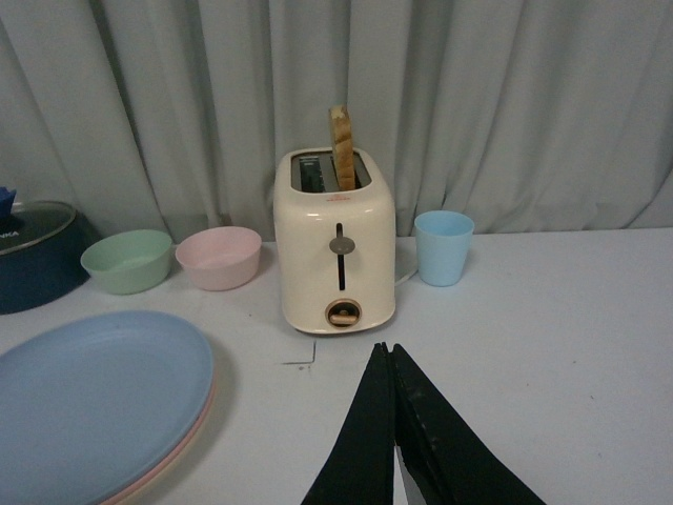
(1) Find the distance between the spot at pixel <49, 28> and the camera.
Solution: ~0.481 m
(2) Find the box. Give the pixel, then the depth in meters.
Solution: I can't find the box in this picture.
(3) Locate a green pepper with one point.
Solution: I can't spot any green pepper.
